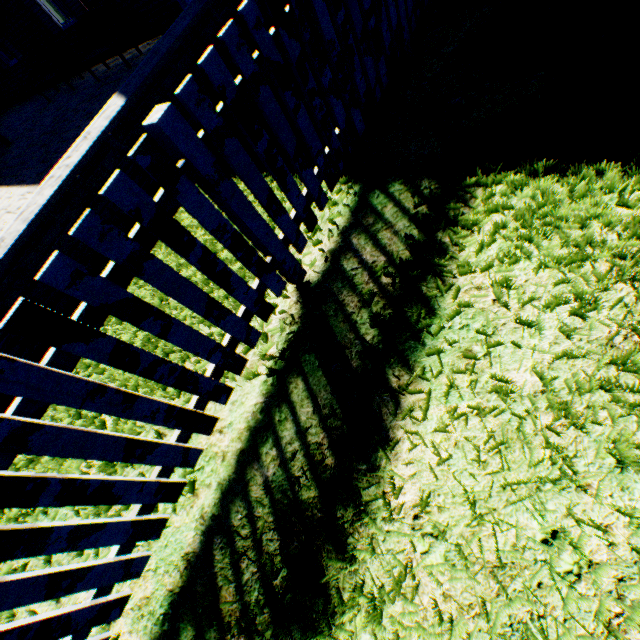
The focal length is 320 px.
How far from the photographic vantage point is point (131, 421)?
2.57 m

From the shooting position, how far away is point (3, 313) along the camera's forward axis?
11.2ft

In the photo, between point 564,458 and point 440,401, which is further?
point 440,401

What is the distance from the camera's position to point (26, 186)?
721cm

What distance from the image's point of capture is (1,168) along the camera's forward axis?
367 inches

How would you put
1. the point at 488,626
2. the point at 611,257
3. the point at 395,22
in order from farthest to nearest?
the point at 395,22, the point at 611,257, the point at 488,626

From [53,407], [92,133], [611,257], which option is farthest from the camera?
[92,133]

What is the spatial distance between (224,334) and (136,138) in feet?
10.7

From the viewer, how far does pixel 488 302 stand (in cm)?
186

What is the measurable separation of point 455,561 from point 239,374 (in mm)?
1533

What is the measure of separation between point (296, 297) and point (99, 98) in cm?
931

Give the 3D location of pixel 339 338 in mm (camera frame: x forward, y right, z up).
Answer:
(2170, 132, -125)

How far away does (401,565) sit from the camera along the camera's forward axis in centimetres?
147

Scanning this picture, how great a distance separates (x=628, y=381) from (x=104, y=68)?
44.0 ft

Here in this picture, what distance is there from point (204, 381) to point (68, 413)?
6.40 feet

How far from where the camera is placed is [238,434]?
2174 mm

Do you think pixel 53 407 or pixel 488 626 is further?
pixel 53 407

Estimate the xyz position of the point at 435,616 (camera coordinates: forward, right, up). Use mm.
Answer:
(1321, 477, -1224)

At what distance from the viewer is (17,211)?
664 centimetres

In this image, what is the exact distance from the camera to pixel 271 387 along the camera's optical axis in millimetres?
2229

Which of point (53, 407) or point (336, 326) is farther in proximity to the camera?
point (53, 407)

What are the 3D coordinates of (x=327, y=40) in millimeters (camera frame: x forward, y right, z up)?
(2191, 51, 1914)

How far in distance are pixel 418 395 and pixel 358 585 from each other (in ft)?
3.10
